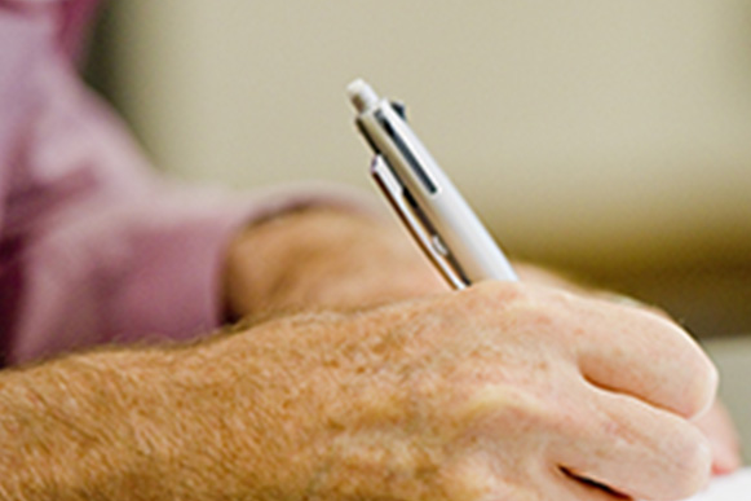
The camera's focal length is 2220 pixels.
* **distance from camera to the pen at (433, 203):** 55 centimetres
* **real length of the pen clip at (418, 224):** 4 centimetres
* **the pen clip at (418, 224) camera range:** 55 centimetres
